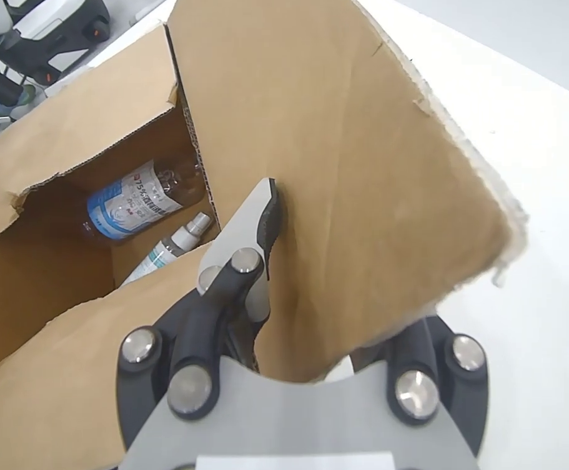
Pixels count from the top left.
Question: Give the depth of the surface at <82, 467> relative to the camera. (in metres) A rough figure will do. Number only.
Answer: 0.16

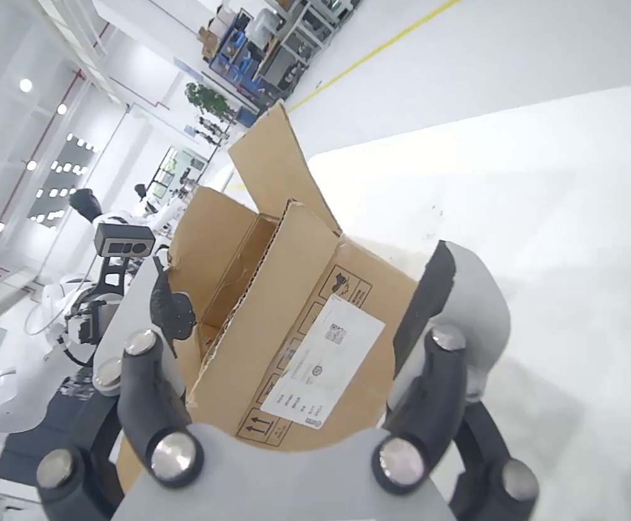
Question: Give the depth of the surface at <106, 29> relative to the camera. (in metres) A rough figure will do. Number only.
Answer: 5.26

